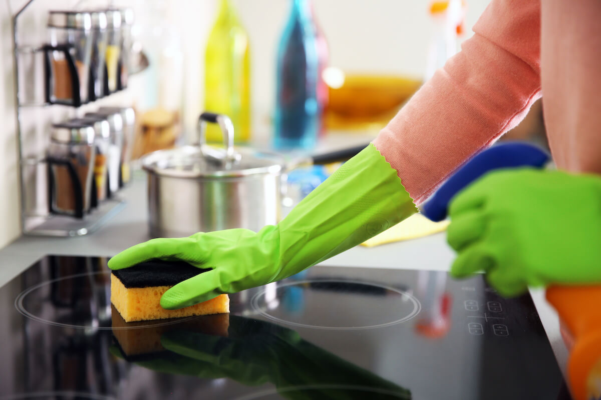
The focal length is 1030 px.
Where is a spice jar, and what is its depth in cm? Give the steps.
Position in the image: (70, 168)
Edge pixels: (69, 214), (72, 122)
Size in the image = √((72 - 69)² + (214 - 122)²) = 92 px
Physical size ≈ 10.5 cm
Distance = focal length × physical size / size in the image = 1030 × 10.5 / 92 = 117.6 cm
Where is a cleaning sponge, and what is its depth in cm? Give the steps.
Position in the image: (153, 286)
Edge pixels: (110, 286), (228, 297)
Size in the image = √((228 - 110)² + (297 - 286)²) = 119 px
Physical size ≈ 11.0 cm
Distance = focal length × physical size / size in the image = 1030 × 11.0 / 119 = 95.2 cm
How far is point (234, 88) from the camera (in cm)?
169.2
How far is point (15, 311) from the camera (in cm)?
97.5
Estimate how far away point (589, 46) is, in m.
0.833
